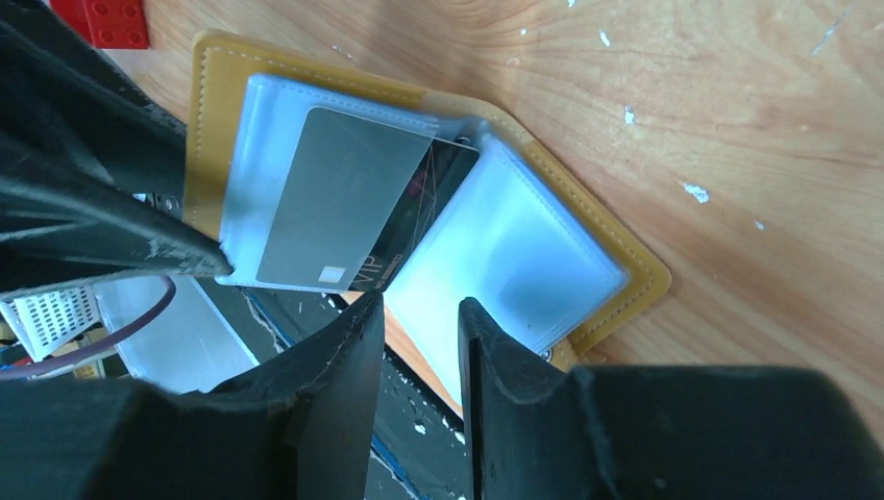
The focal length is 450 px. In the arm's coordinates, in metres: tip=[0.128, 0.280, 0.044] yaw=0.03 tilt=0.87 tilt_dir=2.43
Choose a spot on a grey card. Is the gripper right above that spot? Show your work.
Grey card: pixel (358, 155)
Where the gripper would land: (464, 279)
Error right in the image ≈ -0.010 m
Error up in the image ≈ 0.048 m
Image right, in the arm's axes = (cos(yaw), sin(yaw)) = (cos(0.03), sin(0.03)) = (1.000, 0.030)
Image up, in the arm's axes = (-sin(yaw), cos(yaw)) = (-0.030, 1.000)
Move = error right · image right + error up · image up = -0.010 · (1.000, 0.030) + 0.048 · (-0.030, 1.000) = (-0.011, 0.048) m
New position = tip + move = (0.128, 0.280) + (-0.011, 0.048) = (0.117, 0.328) m
Distance to move = √((-0.011)² + 0.048²) = 0.049 m
Lined up (within 0.02 m)? 0.049 ≥ 0.02, so no
